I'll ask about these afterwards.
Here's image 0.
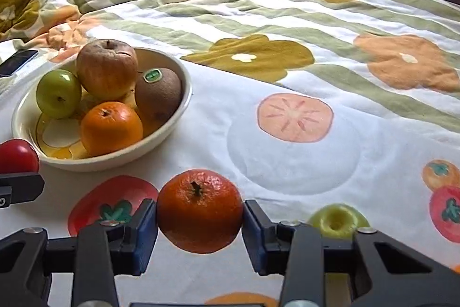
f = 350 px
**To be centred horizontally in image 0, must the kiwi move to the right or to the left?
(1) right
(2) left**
(1) right

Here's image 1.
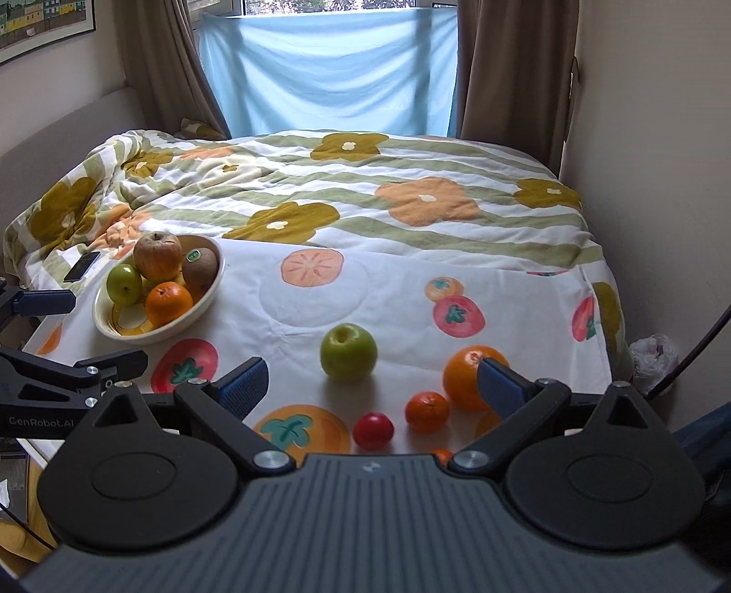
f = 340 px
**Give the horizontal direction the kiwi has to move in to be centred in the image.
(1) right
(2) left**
(1) right

